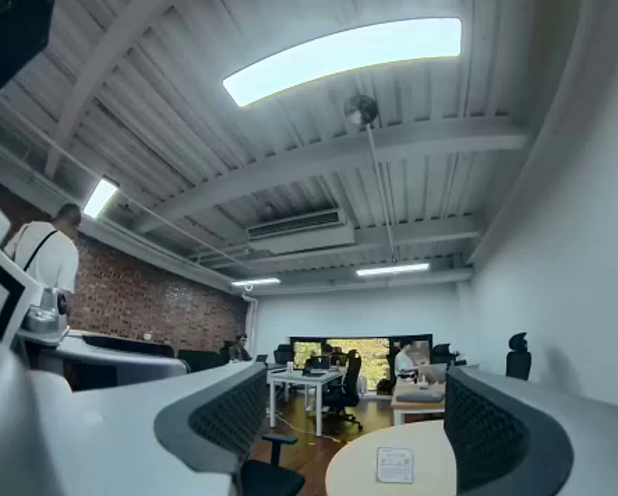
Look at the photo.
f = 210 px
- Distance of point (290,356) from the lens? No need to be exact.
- 4.49 m.
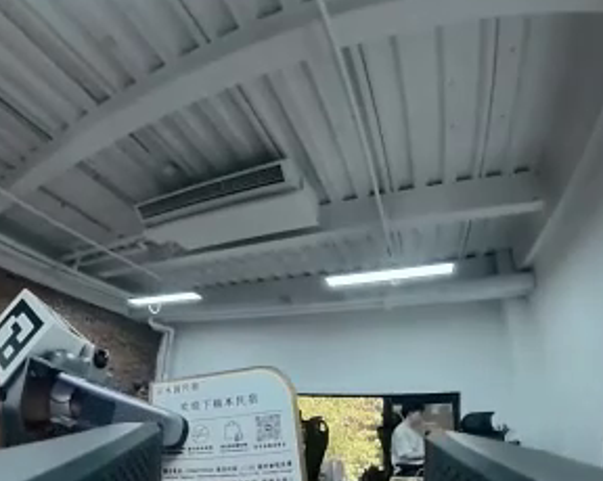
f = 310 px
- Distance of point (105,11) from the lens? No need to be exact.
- 1.30 m.
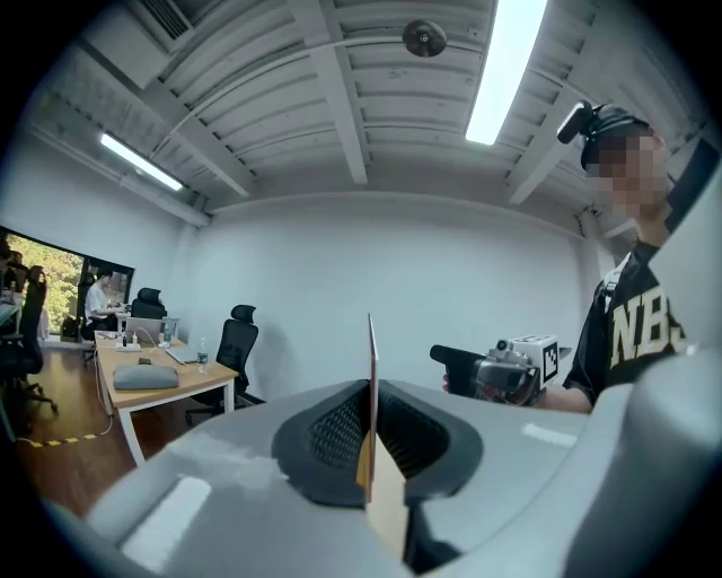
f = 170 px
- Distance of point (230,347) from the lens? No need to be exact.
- 1.35 m.
